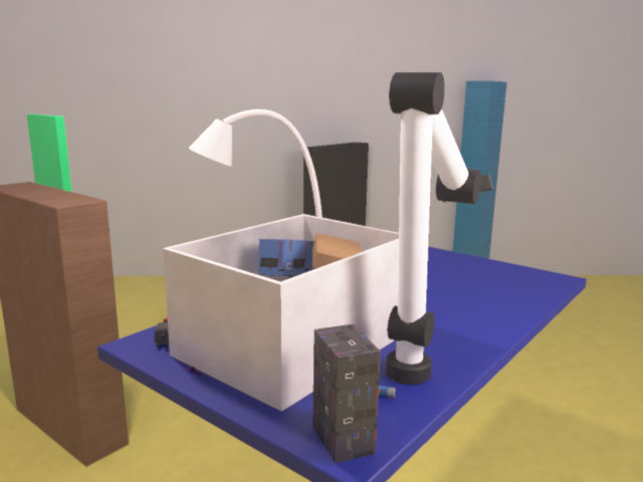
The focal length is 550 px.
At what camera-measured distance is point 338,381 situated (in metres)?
0.74

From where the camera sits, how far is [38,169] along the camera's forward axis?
2.45m

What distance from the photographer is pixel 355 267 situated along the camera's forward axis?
0.99 meters

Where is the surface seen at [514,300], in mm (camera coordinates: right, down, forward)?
(492, 152, 1396)

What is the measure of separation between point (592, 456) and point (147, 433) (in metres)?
1.76

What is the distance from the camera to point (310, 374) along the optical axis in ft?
3.10

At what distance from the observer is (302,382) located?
3.054ft

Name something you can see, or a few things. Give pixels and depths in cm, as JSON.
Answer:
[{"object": "box", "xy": [284, 257], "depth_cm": 111.0}]

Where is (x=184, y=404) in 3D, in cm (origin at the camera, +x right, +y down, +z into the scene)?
(-23.7, 28.3, 94.9)

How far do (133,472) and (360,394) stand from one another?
5.150 ft

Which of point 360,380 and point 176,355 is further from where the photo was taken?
point 176,355

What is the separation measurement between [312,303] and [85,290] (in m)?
1.26

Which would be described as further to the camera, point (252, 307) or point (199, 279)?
point (199, 279)

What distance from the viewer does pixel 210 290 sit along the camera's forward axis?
3.137 feet

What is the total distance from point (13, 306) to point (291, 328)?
5.663 ft

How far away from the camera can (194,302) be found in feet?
3.26

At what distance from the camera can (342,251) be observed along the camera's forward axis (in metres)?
1.10

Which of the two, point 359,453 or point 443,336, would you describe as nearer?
point 359,453
